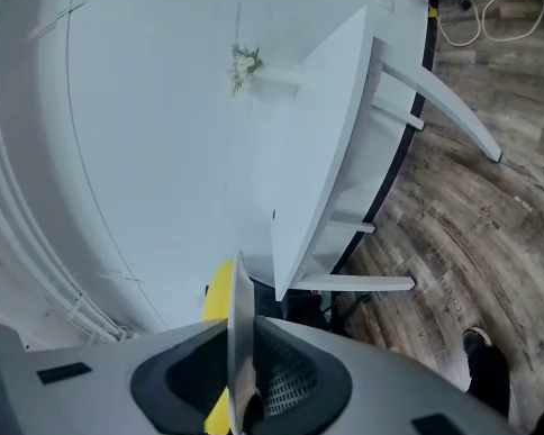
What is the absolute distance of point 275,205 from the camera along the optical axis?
1.02 m

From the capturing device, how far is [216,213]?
1.15 m

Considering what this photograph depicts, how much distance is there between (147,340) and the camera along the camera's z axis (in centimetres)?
5.5

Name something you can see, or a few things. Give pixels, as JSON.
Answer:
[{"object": "plate", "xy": [239, 331]}, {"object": "corn", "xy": [218, 286]}]

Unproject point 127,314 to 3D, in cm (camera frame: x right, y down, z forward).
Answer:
(-264.1, 177.3, 216.5)

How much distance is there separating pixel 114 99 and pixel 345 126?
4.027ft

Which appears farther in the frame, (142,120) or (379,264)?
(379,264)

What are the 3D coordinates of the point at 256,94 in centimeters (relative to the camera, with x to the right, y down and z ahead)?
(-6.0, -62.9, 78.3)

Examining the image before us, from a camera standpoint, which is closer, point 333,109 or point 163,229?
point 333,109

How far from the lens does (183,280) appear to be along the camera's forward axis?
1.59 m

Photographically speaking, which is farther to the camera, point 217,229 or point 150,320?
point 150,320

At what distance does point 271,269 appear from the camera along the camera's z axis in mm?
1518

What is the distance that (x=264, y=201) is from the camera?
113.2cm

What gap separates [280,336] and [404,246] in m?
1.23

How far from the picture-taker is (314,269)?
1.55 meters

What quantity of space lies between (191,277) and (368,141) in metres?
1.87

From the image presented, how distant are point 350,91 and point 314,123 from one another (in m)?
0.21

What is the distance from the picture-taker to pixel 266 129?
2.909 feet
